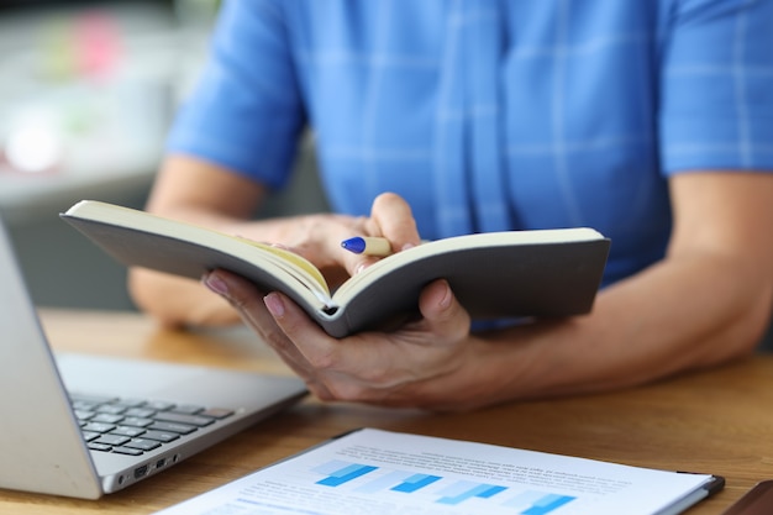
Q: Given 3 meters, is the blue pen nearer the camera than that? (yes/no)
A: Yes.
Q: I'd like the distance from the camera to the surface at <6, 358>. A rough figure will do.
A: 0.99 meters.
Q: How far is the surface at <652, 213> beyond the surface at <455, 357> as seen from the camera? A rough figure will do.
A: 0.34 meters.
Q: Camera distance of the surface at <736, 397>? A rough figure will do.
A: 1.27 meters.
